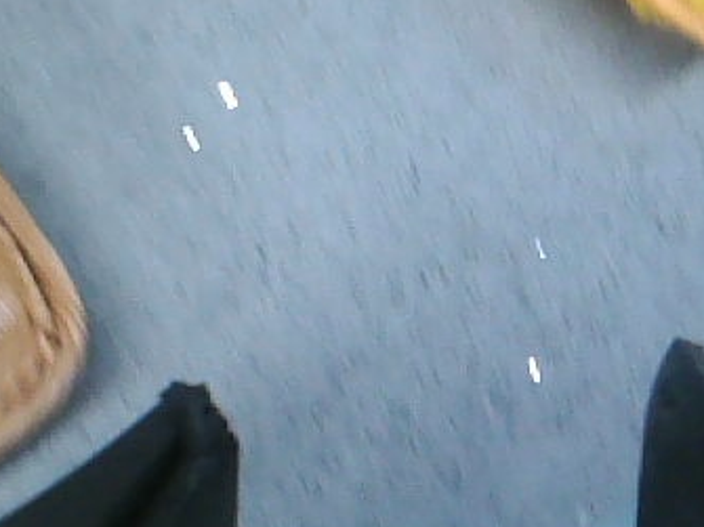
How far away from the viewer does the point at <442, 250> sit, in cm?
40
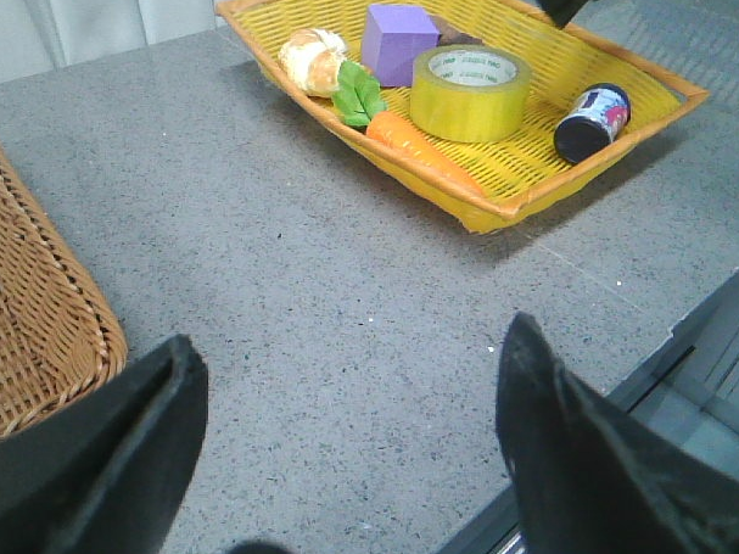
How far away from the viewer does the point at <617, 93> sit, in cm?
53
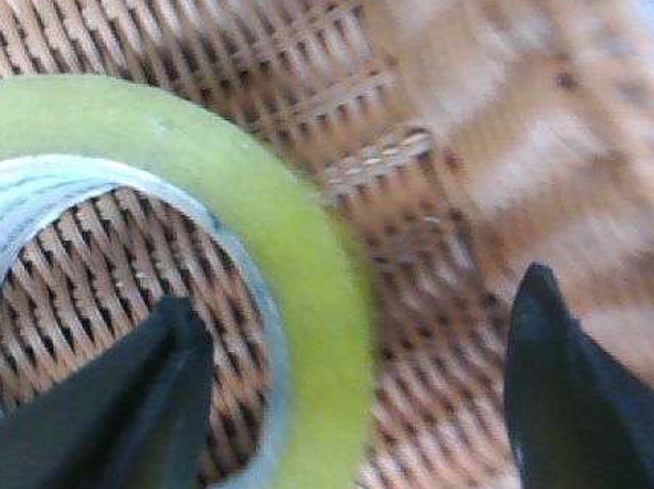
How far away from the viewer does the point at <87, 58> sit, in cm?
19
